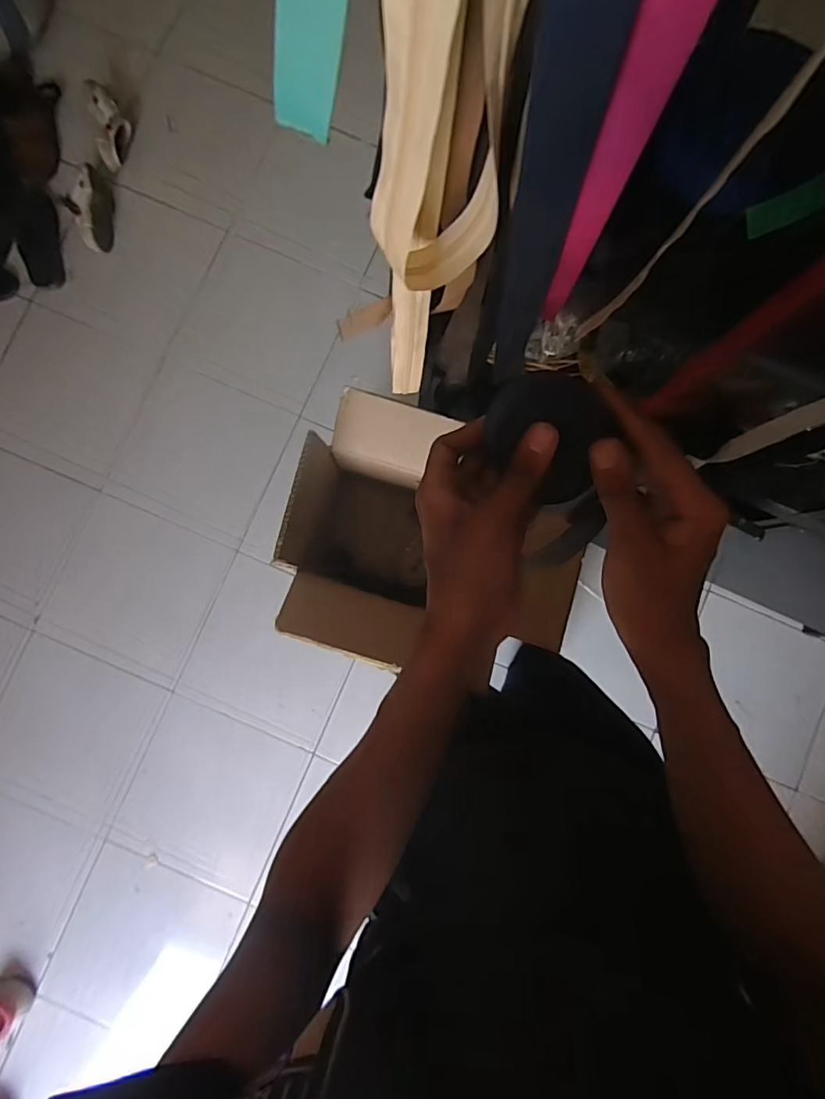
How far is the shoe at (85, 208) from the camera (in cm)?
134.5
